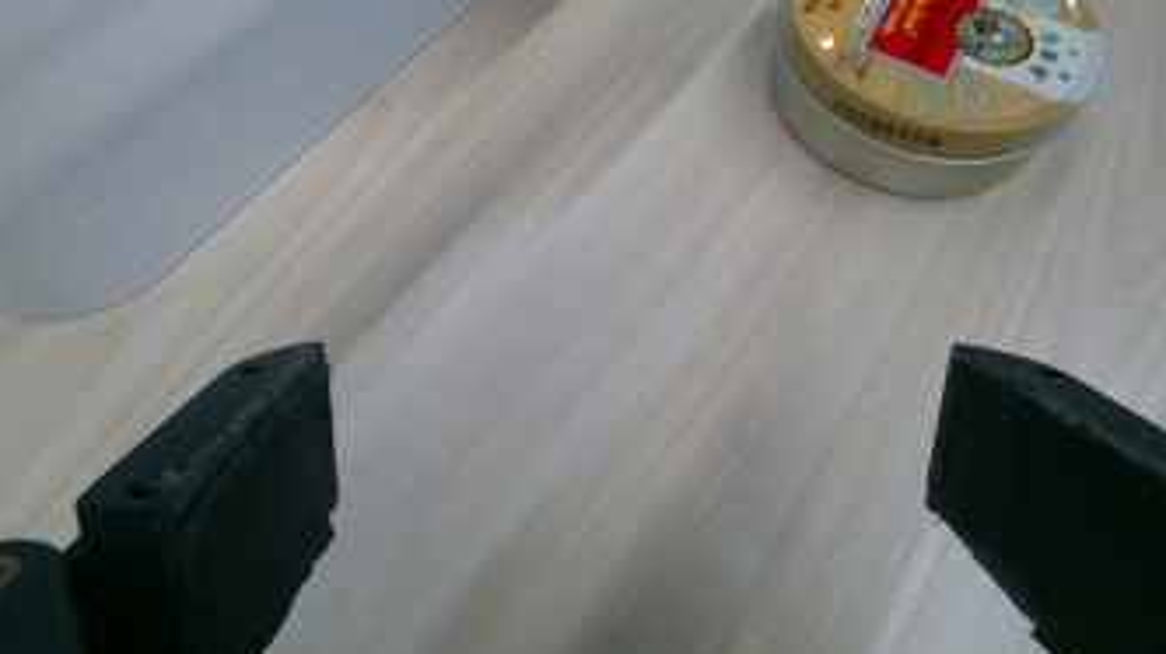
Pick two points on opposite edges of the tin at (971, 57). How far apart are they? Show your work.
Physical size ≈ 6.9 cm
Edges: (779, 57), (1101, 57)
Size in pixels = 1101 - 779 = 322 px
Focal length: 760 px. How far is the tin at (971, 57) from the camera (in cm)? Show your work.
Distance from the camera = focal length * physical size / size in pixels = 760 * 6.9 / 322 = 16.3 cm
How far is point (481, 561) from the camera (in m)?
0.140
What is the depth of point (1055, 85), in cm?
16.2
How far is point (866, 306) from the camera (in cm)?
16.5
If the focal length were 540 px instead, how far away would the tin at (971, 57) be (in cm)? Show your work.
Distance from the camera = focal length * physical size / size in pixels = 540 * 6.9 / 322 = 11.6 cm
